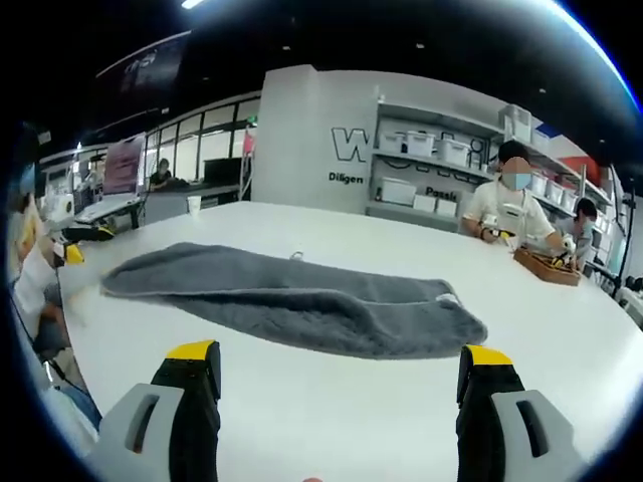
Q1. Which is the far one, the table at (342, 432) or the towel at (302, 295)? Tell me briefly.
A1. The towel is the more distant one.

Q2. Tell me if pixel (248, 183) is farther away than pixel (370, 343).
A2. yes

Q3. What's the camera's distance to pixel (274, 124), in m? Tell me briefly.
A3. Estimated at 2.55 m.

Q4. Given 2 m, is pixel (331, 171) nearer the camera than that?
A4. no

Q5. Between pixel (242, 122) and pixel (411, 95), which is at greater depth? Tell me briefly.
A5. Probably pixel (242, 122).

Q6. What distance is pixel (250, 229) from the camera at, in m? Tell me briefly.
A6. Depth: 0.71 m.

